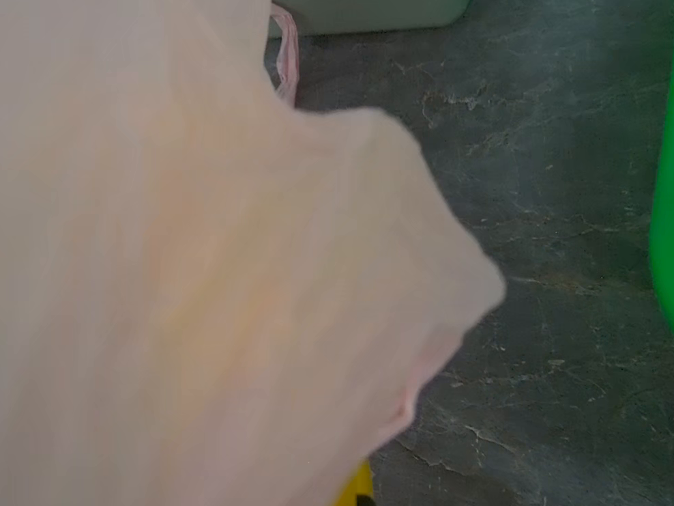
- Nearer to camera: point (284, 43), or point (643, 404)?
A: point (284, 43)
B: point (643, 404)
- B: point (643, 404)
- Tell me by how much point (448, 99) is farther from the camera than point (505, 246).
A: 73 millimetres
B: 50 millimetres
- B: 50 millimetres
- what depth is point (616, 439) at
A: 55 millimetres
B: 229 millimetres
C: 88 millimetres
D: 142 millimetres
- B: 229 millimetres
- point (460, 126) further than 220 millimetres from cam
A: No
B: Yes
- B: Yes
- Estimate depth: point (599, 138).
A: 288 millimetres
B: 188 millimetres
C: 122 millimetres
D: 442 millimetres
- A: 288 millimetres
